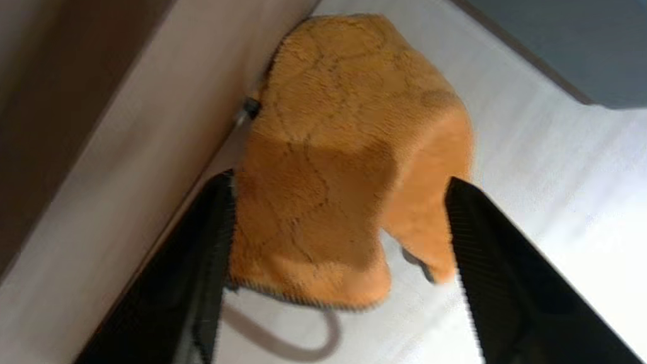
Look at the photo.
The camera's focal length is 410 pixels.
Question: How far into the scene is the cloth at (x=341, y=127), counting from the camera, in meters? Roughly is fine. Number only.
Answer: 0.18

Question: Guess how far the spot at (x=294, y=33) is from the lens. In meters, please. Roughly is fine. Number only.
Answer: 0.19

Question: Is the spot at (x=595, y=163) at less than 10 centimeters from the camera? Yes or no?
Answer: No.

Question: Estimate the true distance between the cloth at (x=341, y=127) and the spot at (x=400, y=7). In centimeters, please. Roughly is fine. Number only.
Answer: 9

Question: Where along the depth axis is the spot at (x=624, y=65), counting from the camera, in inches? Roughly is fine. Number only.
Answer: 7

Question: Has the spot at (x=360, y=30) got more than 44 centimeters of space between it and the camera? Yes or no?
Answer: No.

